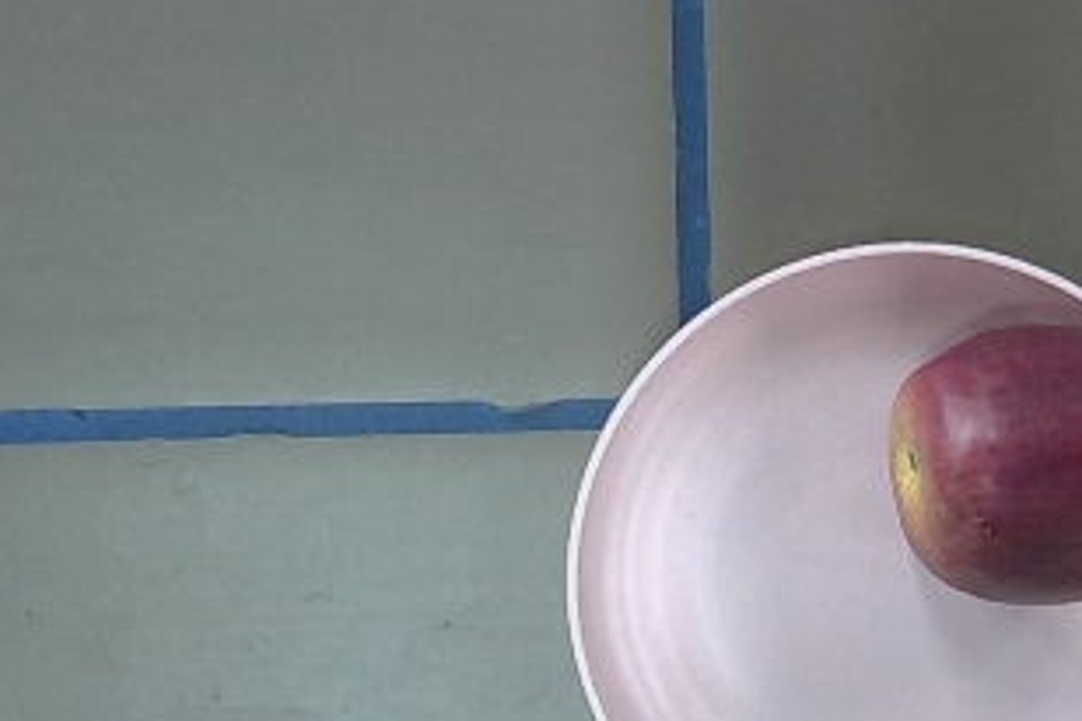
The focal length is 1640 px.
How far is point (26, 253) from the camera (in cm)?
49.7
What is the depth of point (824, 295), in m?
0.476
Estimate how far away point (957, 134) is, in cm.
48.9
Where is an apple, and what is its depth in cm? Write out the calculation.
Position in the image: (1034, 435)
Opposite edges: (1038, 323), (1038, 603)
Size in pixels = 603 − 323 = 280 px
True size ≈ 7.4 cm
Depth = focal length × true size / size in pixels = 1640 × 7.4 / 280 = 43.3 cm
